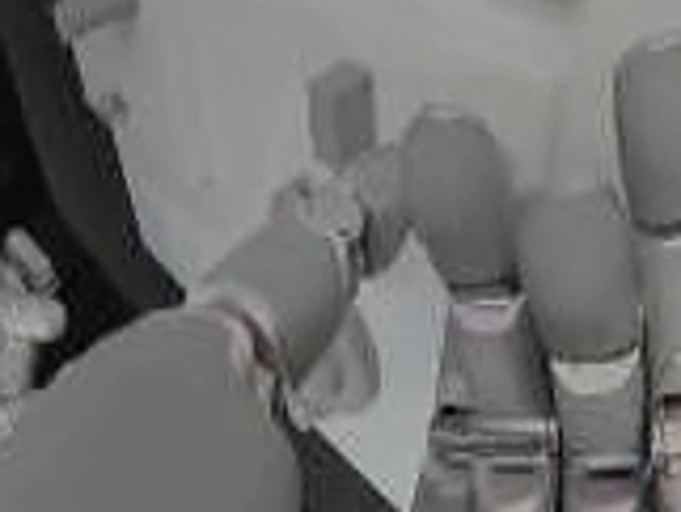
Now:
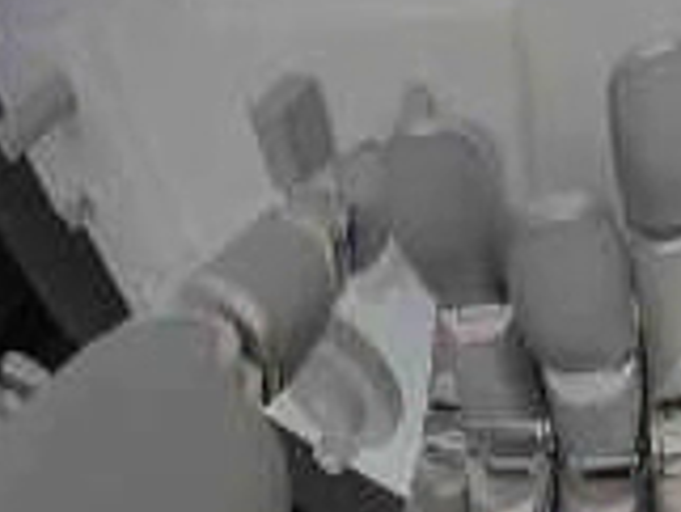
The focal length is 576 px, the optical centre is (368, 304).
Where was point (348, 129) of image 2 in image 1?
[390, 129]
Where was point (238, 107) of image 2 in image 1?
[295, 74]
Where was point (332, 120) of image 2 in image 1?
[377, 118]
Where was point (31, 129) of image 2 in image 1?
[86, 19]
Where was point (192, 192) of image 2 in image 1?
[229, 131]
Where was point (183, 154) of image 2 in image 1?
[230, 94]
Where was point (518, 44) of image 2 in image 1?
[558, 115]
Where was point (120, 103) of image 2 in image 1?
[180, 25]
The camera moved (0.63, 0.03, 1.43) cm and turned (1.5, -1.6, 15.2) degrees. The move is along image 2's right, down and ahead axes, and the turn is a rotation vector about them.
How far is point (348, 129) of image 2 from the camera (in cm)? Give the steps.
Match in image 1: (390, 129)
Lens distortion: too large to triangulate
Depth by eye ≈ 15.0 cm
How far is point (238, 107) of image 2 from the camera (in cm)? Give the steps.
Match in image 1: (295, 74)
Lens distortion: too large to triangulate
Depth by eye ≈ 17.9 cm
